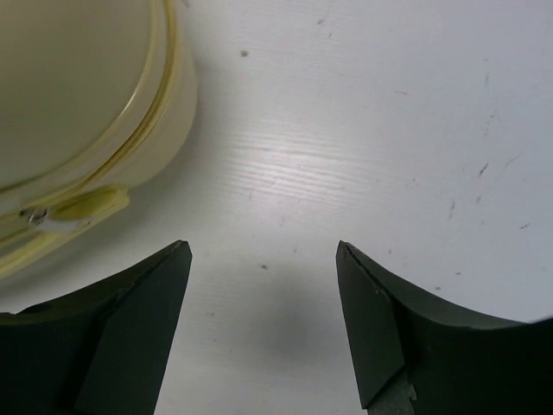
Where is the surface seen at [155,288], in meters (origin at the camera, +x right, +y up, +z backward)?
(-0.039, -0.024, -0.108)

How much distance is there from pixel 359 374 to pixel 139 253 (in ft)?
0.78

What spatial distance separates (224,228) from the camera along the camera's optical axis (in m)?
0.29

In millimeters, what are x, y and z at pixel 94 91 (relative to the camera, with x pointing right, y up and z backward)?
(-87, 58, -159)

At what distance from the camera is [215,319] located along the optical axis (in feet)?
0.96

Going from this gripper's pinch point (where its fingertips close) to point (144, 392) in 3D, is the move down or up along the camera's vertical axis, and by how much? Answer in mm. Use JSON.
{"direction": "down", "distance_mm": 38}

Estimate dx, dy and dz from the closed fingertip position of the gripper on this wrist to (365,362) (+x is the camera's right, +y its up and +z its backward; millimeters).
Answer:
(34, -30, 45)

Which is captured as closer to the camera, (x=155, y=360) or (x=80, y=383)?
(x=80, y=383)

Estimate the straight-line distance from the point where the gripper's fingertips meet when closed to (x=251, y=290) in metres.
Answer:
0.15

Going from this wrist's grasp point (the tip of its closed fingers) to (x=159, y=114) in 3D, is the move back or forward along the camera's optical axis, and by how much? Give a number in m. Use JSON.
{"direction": "forward", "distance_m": 0.055}

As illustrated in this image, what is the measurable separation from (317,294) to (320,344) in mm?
43

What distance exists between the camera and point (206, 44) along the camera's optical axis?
0.978 feet

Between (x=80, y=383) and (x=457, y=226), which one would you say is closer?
(x=80, y=383)

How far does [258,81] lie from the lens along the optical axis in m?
0.30

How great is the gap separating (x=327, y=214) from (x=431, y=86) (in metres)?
0.14

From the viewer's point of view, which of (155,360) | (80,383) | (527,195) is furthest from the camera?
(527,195)

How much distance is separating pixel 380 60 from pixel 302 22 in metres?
0.08

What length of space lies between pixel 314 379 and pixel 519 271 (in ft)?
0.66

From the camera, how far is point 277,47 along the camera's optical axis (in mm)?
297

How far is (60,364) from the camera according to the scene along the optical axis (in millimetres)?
61

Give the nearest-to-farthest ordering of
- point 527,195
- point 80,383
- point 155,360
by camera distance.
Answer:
point 80,383
point 155,360
point 527,195

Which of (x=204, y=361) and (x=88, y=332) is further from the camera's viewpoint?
(x=204, y=361)

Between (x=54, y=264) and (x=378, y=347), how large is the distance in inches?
11.99

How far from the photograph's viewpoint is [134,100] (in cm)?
17.8

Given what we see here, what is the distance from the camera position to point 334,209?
0.961 feet

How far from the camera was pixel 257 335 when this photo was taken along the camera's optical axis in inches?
11.51

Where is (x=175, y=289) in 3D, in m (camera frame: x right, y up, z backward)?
(-0.039, -0.030, -0.130)
